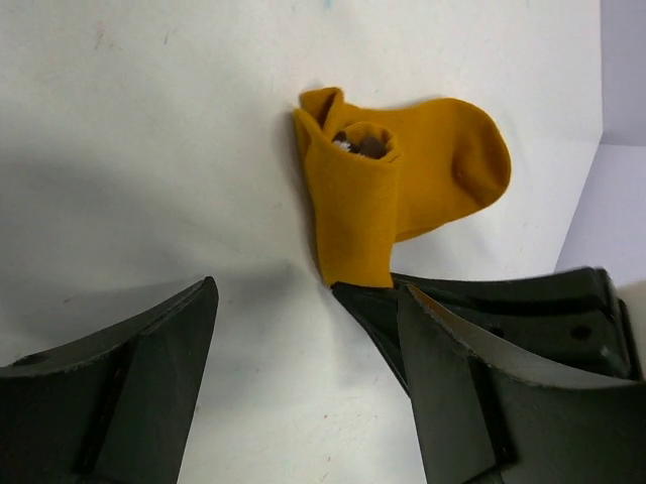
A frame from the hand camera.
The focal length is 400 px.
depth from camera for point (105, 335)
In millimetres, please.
Point (105, 335) sits about 91 millimetres away.
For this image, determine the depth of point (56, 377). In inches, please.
2.4 inches or so.
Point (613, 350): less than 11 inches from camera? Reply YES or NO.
YES
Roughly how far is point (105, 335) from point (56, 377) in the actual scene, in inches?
About 1.3 inches apart.
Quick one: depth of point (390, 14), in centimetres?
Roughly 20.3 centimetres.
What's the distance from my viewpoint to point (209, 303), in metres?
It's about 0.140 metres away.
